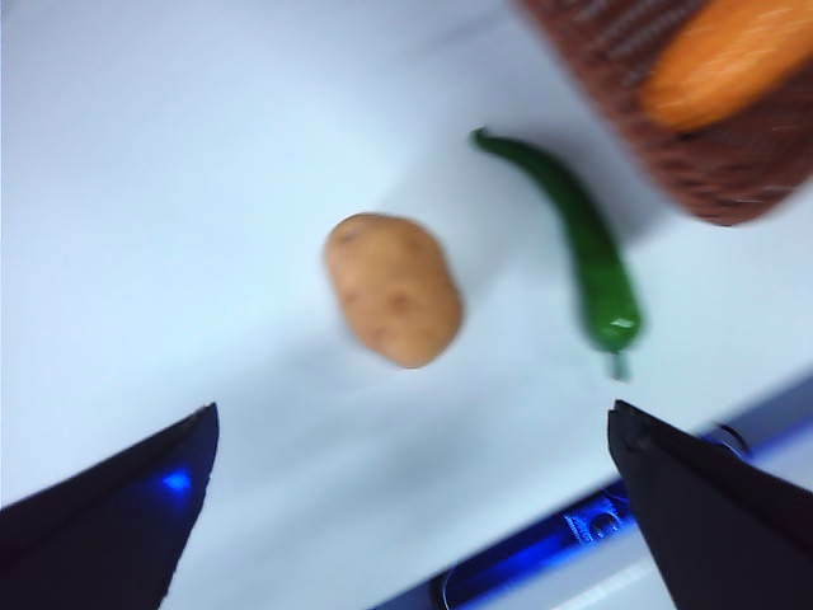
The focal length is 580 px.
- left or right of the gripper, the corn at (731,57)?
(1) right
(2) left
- 1
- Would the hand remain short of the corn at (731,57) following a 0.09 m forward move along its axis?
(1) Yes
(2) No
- 1
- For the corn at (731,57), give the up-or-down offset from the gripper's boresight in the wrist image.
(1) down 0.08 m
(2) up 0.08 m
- 2
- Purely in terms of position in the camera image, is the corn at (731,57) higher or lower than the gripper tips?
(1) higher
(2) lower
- 1
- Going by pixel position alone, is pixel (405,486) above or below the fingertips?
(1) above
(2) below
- 2
